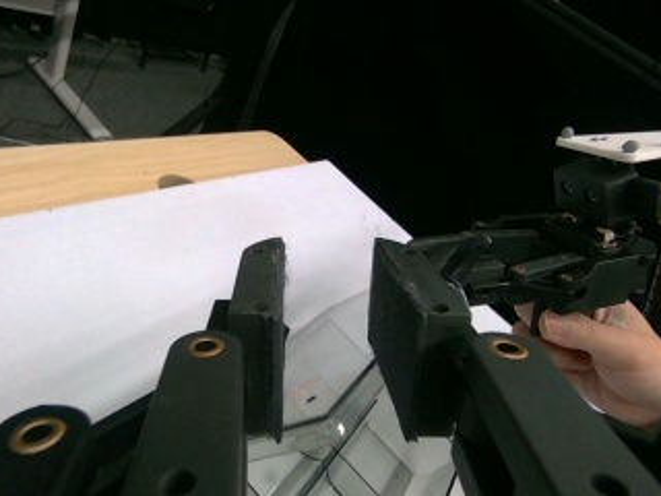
The estimated depth of pixel (234, 356) from the camera is 6.8 cm.
The distance between the lens and the box at (321, 397) is 31.9 cm.
From the viewpoint of this photo, pixel (60, 32) is 143.6 cm away.
The photo places pixel (184, 67) at a depth of 228.1 cm.
Along the camera's viewing axis, pixel (416, 273) is 9.4 cm out.
Between pixel (579, 246) and pixel (199, 56), the one more in the foreground is pixel (579, 246).
